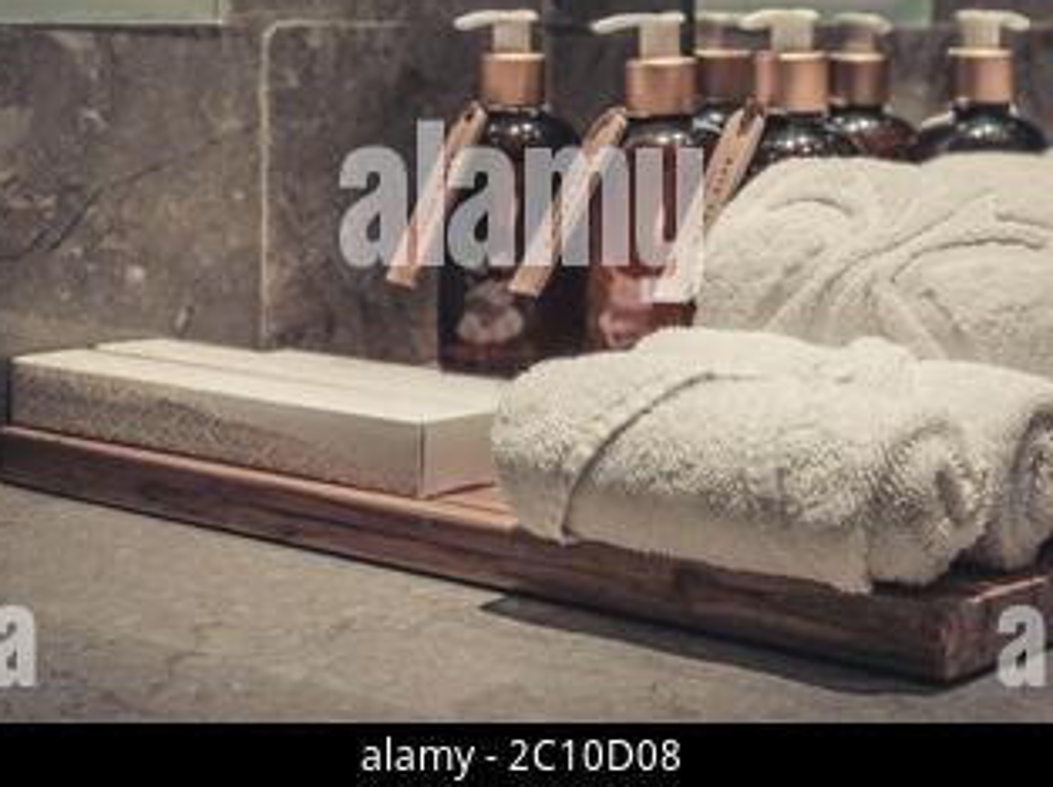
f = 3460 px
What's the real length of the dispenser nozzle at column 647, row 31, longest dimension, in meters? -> Roughly 0.044 m.
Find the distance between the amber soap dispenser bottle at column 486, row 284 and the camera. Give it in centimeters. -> It's 182.4 cm away.
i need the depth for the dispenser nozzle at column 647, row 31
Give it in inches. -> The depth is 70.5 in.
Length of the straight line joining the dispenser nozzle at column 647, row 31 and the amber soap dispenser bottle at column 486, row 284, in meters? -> Roughly 0.159 m in a straight line.
